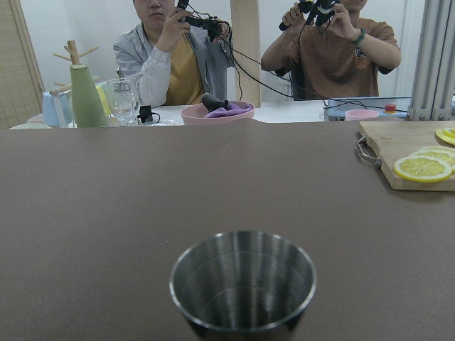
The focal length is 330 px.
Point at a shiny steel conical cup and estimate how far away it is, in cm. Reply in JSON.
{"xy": [242, 285], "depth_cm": 13.3}
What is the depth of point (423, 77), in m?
0.59
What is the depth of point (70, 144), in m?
0.65
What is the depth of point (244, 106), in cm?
91.7
